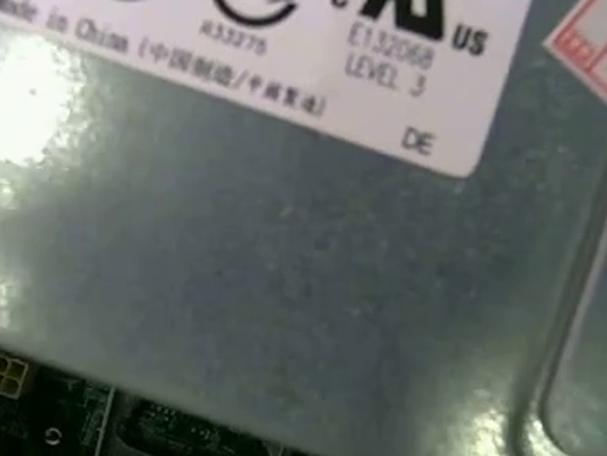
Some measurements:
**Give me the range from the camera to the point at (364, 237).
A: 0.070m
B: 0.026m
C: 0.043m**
C

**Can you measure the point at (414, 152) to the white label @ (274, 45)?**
0.011m

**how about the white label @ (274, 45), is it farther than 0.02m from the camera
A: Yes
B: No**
A

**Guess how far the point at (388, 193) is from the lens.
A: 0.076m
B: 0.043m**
B

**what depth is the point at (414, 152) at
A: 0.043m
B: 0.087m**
A

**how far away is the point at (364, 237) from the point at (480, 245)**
0.007m

